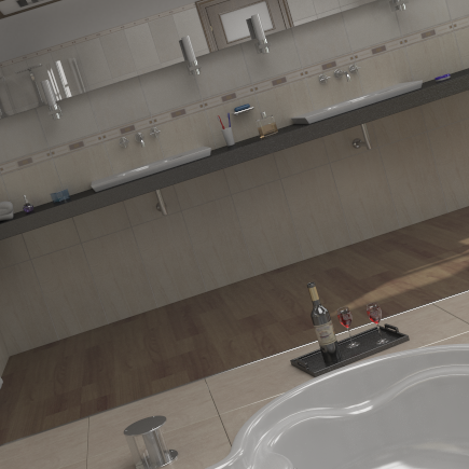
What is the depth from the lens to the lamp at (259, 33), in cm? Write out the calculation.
Edges: (253, 14), (265, 53)
Real size across the line of sight ≈ 22.6 cm
Apparent size = √((265 − 253)² + (53 − 14)²) = 41 px
Focal length ≈ 960 px
Depth = focal length × real size / apparent size = 960 × 22.6 / 41 = 529.2 cm
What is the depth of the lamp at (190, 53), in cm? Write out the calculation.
Edges: (182, 36), (196, 75)
Real size across the line of sight ≈ 22.1 cm
Apparent size = √((196 − 182)² + (75 − 36)²) = 41 px
Depth = focal length × real size / apparent size = 960 × 22.1 / 41 = 517.5 cm
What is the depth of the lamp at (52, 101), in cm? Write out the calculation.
Edges: (43, 79), (59, 119)
Real size across the line of sight ≈ 23.2 cm
Apparent size = √((59 − 43)² + (119 − 79)²) = 43 px
Depth = focal length × real size / apparent size = 960 × 23.2 / 43 = 518.0 cm
